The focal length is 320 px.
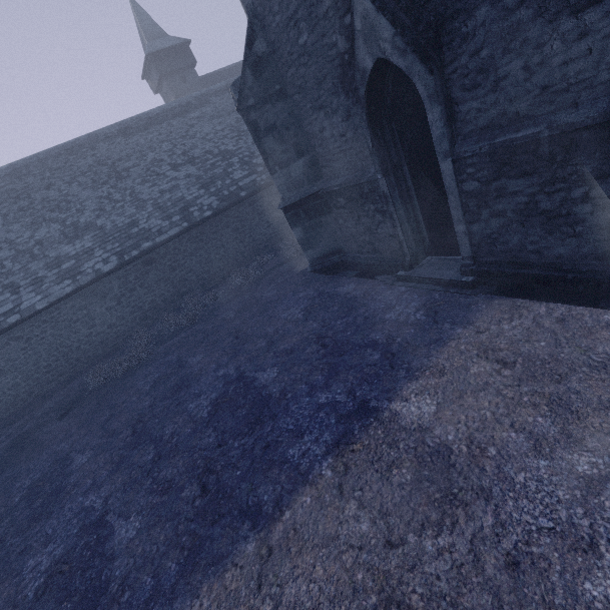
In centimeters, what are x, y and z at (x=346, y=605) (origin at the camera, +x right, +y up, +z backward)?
(38, -274, -287)

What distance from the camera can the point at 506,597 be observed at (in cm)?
246

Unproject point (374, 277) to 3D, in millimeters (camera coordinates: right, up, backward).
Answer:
(1810, 698, -8353)

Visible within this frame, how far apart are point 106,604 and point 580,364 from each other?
6.53 m

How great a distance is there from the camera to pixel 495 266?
5653 mm

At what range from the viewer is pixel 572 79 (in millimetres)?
3809

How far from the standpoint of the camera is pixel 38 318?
41.3ft

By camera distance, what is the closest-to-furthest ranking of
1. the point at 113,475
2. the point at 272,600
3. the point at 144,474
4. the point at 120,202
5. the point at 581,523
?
1. the point at 581,523
2. the point at 272,600
3. the point at 144,474
4. the point at 113,475
5. the point at 120,202

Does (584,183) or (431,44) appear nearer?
(584,183)

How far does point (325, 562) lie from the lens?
325 centimetres

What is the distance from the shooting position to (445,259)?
7104 mm

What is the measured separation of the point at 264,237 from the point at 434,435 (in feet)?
46.7

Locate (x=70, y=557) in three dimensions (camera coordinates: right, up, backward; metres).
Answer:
(-3.57, -3.86, -4.86)

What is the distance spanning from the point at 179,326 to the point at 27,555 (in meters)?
7.66

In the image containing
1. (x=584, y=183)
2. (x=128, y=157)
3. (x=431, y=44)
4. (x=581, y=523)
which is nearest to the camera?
(x=581, y=523)

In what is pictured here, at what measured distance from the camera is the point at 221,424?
236 inches

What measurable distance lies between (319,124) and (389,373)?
5892mm

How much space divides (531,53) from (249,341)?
7.45 meters

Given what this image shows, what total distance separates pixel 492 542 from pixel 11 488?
32.9ft

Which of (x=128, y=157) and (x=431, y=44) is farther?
(x=128, y=157)

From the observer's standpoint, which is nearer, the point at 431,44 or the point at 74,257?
the point at 431,44

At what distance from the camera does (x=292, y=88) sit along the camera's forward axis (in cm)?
752

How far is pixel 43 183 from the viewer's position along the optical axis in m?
15.8
